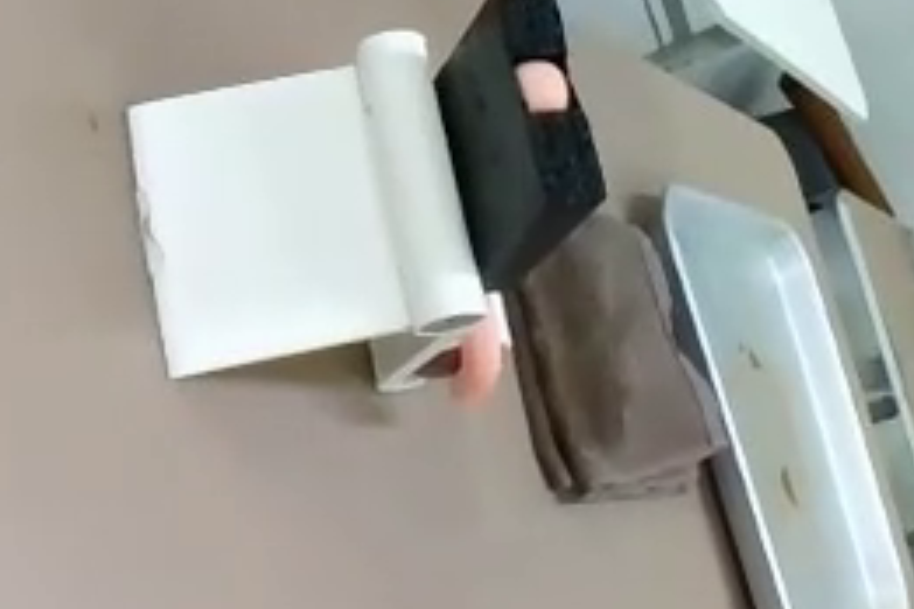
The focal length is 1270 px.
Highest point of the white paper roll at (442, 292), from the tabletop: 10 cm.
